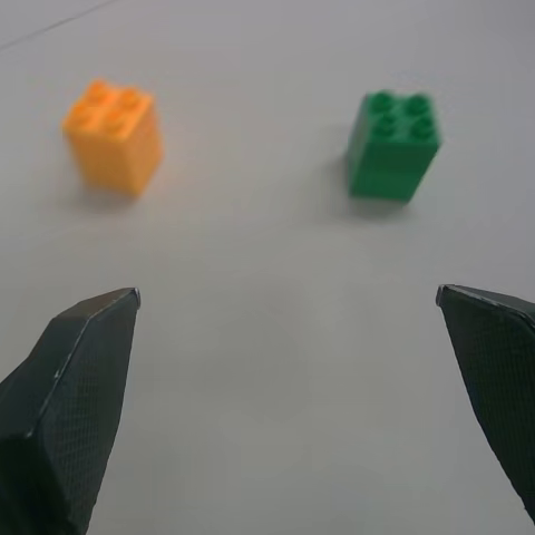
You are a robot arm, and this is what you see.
Which piece, right or left, would the studded plastic green cube @ (395, 139) land in if the picture were sliced top to bottom at a point between the studded plastic green cube @ (395, 139) and the orange cube @ (110, 127)?
Answer: right
If the photo were cut vertically halfway between the orange cube @ (110, 127) and the studded plastic green cube @ (395, 139), would the studded plastic green cube @ (395, 139) be on the right or left piece?
Answer: right
